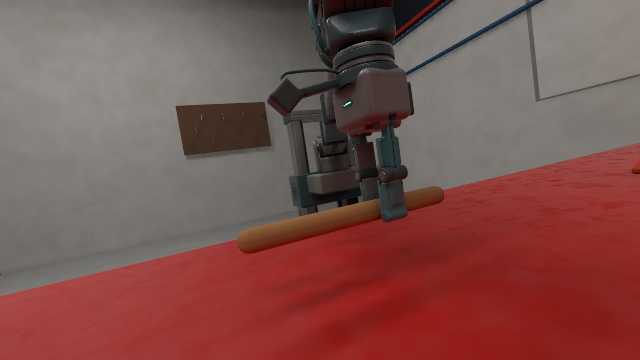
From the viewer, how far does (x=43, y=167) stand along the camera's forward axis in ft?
14.541

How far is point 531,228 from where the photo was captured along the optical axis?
13.94 inches

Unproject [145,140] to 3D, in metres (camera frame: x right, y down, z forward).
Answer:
(-3.405, -0.771, 5.009)

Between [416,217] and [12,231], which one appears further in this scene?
[12,231]

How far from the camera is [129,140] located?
4909 mm

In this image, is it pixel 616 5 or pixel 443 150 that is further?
pixel 443 150

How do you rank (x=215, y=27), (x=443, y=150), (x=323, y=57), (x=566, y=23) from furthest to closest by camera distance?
(x=215, y=27) > (x=443, y=150) > (x=566, y=23) > (x=323, y=57)

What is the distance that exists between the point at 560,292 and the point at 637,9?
3.577m

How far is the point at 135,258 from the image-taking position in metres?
3.928

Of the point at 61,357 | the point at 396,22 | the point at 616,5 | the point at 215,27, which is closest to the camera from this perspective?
the point at 61,357

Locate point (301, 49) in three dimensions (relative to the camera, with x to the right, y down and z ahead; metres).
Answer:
(-0.451, -3.183, 6.262)

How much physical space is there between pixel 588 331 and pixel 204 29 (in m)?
6.732

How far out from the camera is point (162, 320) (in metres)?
0.257

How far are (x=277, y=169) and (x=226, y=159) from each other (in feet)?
3.744

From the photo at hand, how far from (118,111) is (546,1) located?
6.597 m

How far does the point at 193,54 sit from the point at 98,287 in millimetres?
6135

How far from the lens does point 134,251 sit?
4.415 meters

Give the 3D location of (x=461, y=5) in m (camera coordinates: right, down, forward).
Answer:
(1.979, -2.441, 3.591)

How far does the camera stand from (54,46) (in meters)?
4.499

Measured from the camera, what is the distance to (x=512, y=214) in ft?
1.413

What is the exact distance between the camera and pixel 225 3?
18.355 ft

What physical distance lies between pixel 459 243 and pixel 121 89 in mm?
6270

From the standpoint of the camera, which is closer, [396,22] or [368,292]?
[368,292]
